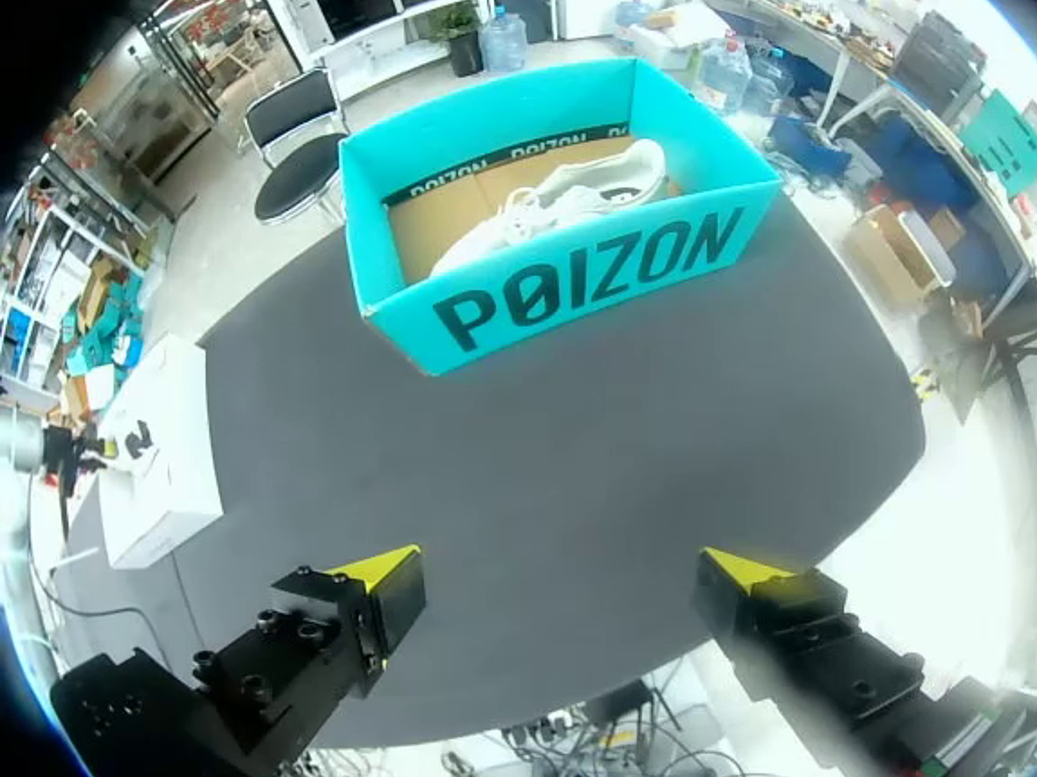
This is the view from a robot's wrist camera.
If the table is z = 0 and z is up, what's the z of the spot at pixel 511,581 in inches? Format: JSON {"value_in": 0.0}
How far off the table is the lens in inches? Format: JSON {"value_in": 15.2}
